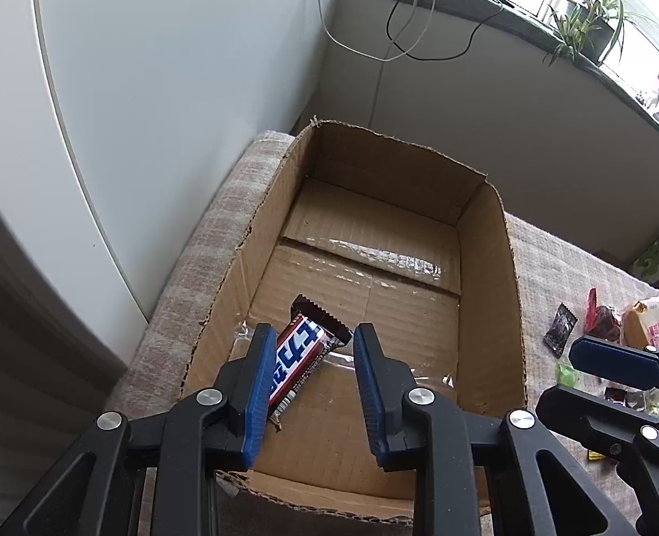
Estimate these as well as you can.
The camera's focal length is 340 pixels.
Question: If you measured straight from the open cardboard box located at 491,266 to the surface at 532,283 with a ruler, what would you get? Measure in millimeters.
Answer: 106 mm

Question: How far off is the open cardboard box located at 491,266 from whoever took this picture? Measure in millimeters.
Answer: 234 mm

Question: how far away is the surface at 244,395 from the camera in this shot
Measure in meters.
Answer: 0.081 m

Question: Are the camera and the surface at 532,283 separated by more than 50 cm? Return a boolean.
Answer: false

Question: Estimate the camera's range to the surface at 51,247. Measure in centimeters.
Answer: 9.3 cm

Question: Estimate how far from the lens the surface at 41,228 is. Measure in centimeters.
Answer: 8.4 cm

